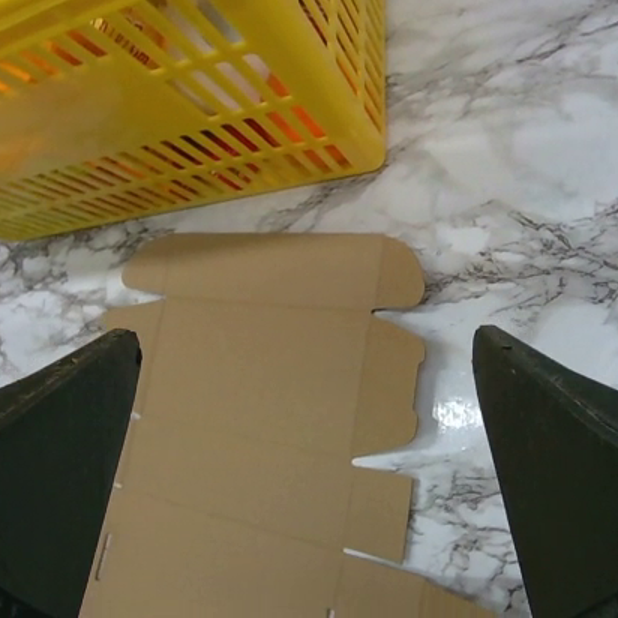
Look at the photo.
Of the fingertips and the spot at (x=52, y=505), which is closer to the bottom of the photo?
The spot at (x=52, y=505).

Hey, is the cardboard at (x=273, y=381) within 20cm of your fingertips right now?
no

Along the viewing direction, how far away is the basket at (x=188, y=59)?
About 26.8cm.

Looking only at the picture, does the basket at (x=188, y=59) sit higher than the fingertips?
Yes.

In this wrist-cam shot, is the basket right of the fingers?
no

